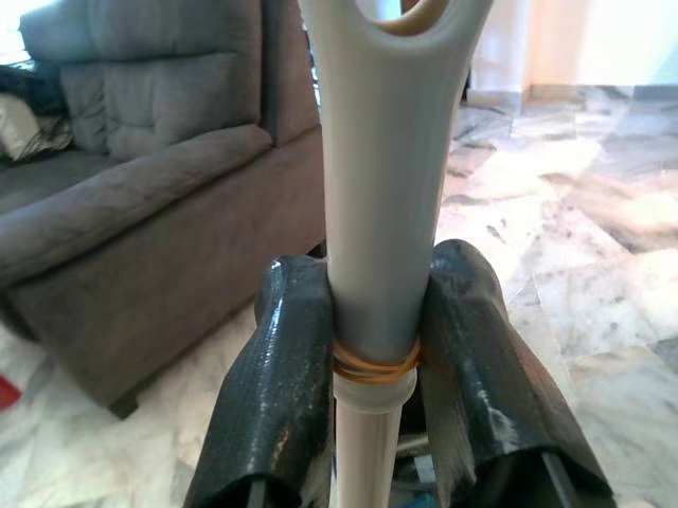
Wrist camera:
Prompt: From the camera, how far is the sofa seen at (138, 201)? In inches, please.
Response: 34.0 in

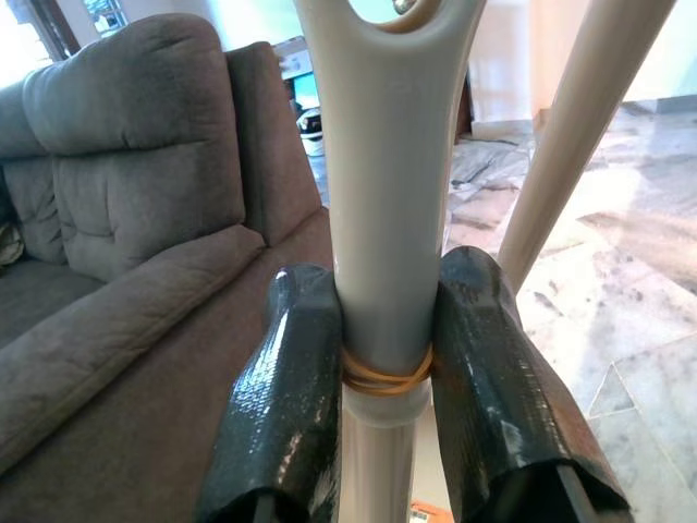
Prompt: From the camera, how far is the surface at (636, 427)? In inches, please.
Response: 33.4 in

